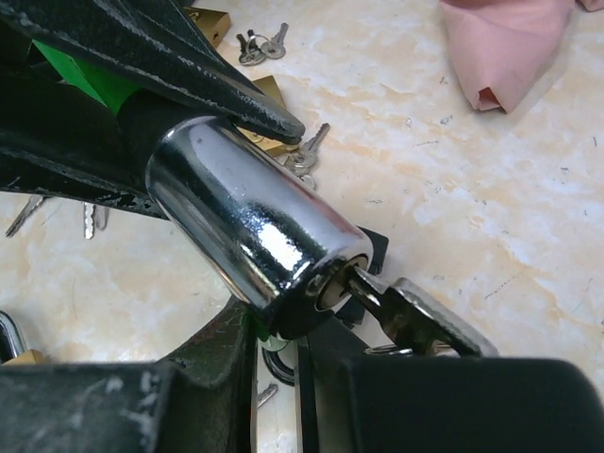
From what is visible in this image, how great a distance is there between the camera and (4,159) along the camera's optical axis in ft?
0.233

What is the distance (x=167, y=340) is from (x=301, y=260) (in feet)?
0.649

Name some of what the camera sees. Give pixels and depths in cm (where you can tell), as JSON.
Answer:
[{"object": "key", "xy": [411, 316]}, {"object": "chrome lock barrel", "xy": [257, 222], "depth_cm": 6.4}]

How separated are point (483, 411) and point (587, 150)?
0.287m

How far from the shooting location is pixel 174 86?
0.244 feet

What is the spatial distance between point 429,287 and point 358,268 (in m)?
0.173

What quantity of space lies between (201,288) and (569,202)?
0.740ft

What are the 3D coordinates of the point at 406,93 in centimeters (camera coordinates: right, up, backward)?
(7.5, 9.6, -29.8)

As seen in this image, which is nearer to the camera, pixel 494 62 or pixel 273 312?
pixel 273 312

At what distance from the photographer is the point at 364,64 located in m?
0.317

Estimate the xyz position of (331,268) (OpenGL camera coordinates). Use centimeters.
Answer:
(0.5, -0.7, -6.4)

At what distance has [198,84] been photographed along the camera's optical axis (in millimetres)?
76

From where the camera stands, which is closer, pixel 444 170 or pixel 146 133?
pixel 146 133

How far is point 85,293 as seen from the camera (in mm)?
254

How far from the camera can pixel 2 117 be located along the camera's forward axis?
0.251ft

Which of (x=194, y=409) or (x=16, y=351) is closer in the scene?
(x=194, y=409)

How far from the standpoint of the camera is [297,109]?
0.304 metres

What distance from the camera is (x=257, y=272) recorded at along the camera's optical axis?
63 millimetres
